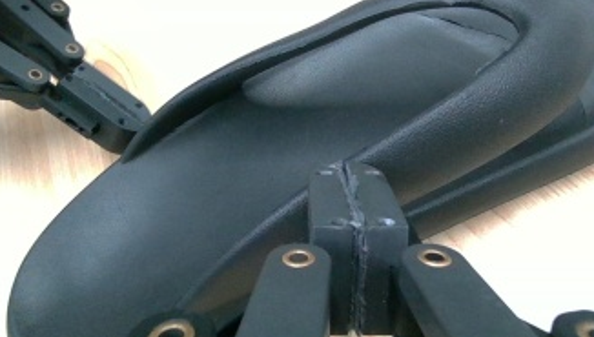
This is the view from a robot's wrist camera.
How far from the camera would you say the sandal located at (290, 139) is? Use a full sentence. In camera coordinates, the sandal located at (290, 139) has a depth of 0.157 meters.
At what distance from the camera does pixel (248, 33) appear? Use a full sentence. Pixel (248, 33) lies at roughly 0.238 meters from the camera.
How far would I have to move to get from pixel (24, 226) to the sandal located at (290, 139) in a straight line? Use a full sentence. The segment joining pixel (24, 226) and the sandal located at (290, 139) has a length of 0.159 meters.
